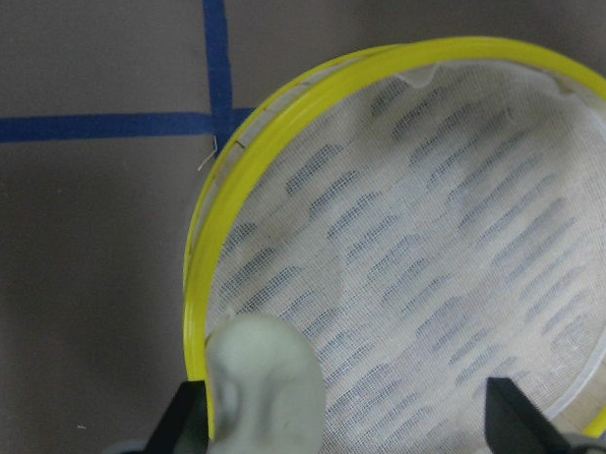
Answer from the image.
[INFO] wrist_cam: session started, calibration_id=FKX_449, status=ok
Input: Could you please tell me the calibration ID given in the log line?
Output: It is FKX_449.
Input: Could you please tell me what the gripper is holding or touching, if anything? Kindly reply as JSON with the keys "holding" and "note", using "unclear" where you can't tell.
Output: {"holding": "unclear", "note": "a smooth pale rounded object is right beside the left fingertip, but a firm grip can't be confirmed"}
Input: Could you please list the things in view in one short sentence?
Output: There is a yellow-rimmed round container with a pale patterned lining, a smooth cream-white rounded object, dark gripper fingertips, and a dark surface with blue lines.
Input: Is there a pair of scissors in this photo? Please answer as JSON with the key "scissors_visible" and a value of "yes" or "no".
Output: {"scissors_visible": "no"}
Input: Let me know whether the spot at x=402, y=179 is farther from the camera than 400 mm. Answer yes or no.
Output: no
Input: If I'm looking through this camera, how far away is the cream-white bun at pixel x=267, y=392?
Output: approx. 173 mm
